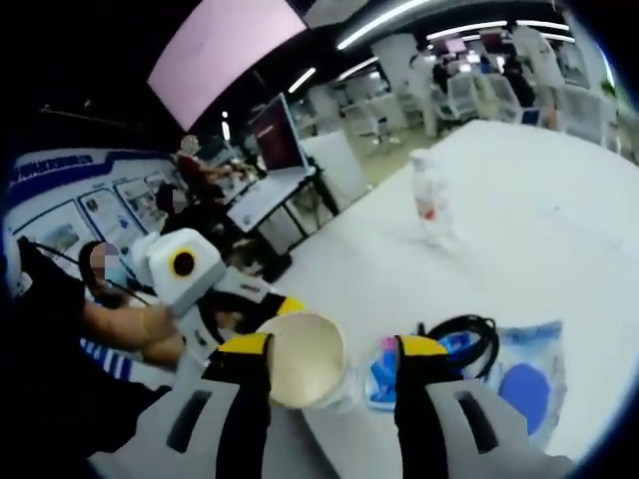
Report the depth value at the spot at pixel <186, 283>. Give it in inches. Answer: 6.1in
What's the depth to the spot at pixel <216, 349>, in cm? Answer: 13.6cm
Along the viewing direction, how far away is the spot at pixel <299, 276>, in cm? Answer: 49.5cm
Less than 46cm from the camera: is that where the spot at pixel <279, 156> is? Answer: no
